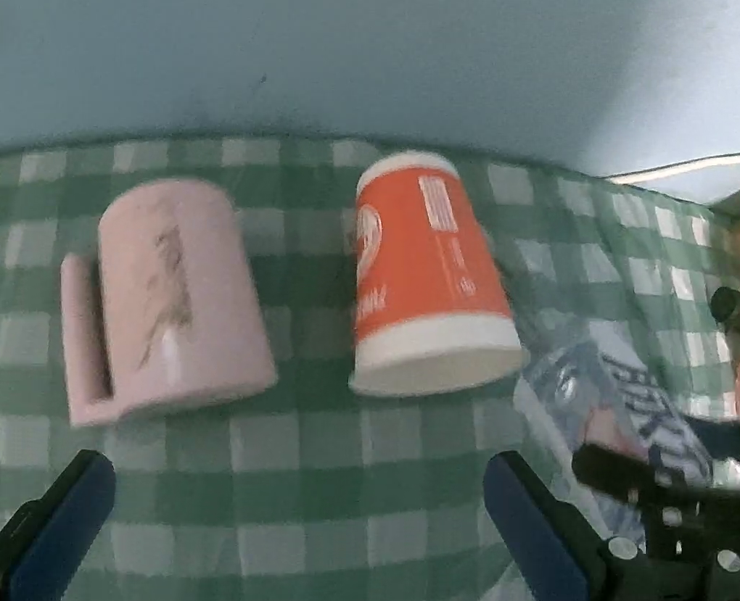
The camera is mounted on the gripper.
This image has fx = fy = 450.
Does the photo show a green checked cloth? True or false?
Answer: True.
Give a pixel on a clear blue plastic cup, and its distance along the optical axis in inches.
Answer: Not visible.
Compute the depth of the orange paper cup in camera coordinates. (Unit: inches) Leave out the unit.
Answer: 7.5
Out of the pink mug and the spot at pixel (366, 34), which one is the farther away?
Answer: spot at pixel (366, 34)
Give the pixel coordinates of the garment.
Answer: No garment visible.
